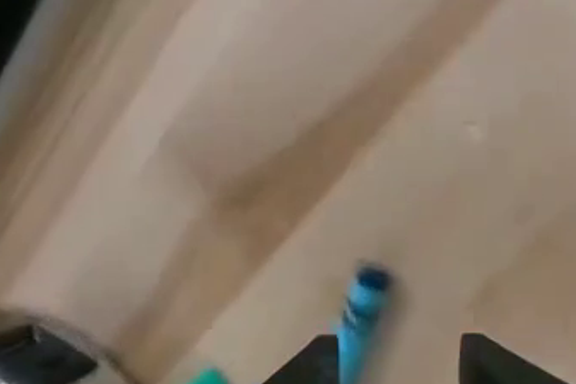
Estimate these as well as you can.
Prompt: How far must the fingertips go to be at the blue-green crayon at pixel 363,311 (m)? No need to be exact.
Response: 0.03 m

